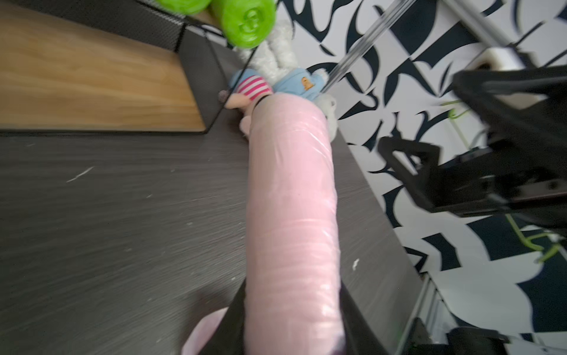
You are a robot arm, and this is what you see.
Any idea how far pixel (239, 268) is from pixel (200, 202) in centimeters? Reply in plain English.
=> About 9.3 cm apart.
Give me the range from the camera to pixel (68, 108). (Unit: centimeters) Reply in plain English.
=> Roughly 20.4 cm.
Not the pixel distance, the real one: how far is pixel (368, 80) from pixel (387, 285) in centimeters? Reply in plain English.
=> Roughly 60.8 cm in a straight line.
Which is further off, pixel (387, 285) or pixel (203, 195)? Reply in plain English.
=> My answer is pixel (387, 285).
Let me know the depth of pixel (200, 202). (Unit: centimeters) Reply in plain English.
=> Approximately 26.1 cm.
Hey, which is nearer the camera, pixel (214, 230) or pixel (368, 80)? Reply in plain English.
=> Pixel (214, 230), it seems.
